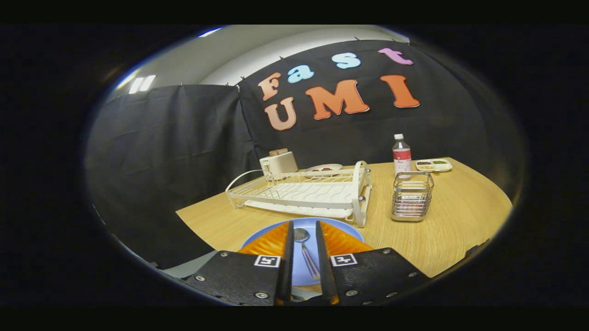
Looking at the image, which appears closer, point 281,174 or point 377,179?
point 377,179

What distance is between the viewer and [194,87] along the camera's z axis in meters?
0.848

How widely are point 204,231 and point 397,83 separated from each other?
1.176 meters

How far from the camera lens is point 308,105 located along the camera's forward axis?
0.882 m

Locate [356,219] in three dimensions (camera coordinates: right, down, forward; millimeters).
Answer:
(119, 113, 281)

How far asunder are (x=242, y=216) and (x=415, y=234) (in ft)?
1.647

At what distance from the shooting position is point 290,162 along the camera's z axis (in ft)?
2.874

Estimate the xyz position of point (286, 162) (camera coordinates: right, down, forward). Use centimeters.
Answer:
(-6.9, -5.6, 84.3)

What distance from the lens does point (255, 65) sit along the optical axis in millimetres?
1036

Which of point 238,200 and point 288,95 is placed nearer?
point 238,200

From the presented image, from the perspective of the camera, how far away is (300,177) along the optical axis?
0.788 m

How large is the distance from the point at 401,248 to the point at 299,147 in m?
0.928

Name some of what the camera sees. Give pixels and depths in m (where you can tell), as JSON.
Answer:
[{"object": "spoon", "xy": [305, 248]}, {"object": "small divided tray", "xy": [434, 164]}, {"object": "plastic bottle", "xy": [401, 156], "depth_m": 0.429}, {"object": "wooden table", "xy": [450, 220]}, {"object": "blue plate", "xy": [341, 226]}, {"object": "shallow dish", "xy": [323, 168]}]

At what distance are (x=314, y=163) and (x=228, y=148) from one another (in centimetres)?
69.6

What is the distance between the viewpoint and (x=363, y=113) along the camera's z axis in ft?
2.406

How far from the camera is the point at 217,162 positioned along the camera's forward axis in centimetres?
104.2

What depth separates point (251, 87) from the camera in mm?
1059

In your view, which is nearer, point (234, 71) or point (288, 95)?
point (288, 95)
